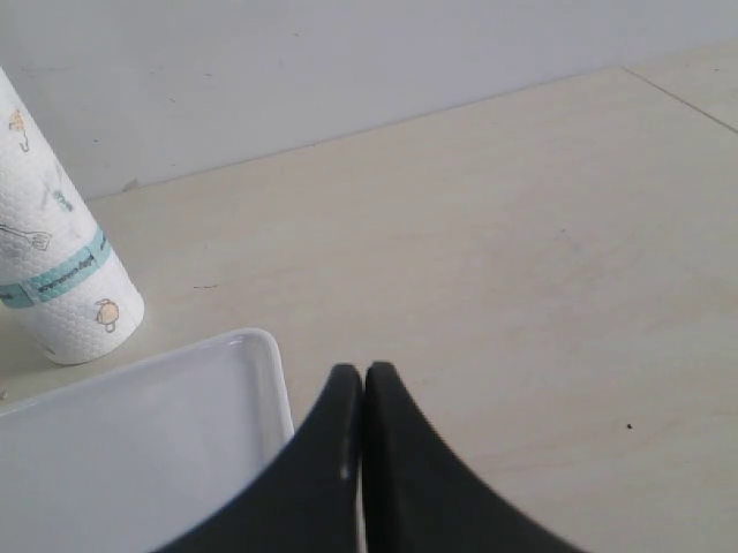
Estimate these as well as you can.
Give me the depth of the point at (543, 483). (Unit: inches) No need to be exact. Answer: About 11in from the camera.
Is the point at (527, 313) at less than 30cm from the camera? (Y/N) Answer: N
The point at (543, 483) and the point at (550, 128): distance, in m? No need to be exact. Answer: Around 0.39m.
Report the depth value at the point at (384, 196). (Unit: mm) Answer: About 536mm.
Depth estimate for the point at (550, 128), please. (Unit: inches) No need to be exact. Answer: I'd say 23in.
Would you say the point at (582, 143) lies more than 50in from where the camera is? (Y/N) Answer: N
